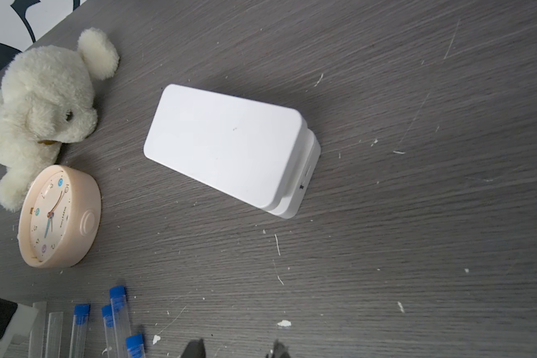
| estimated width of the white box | 6.5cm |
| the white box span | 14.6cm |
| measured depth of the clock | 34.2cm |
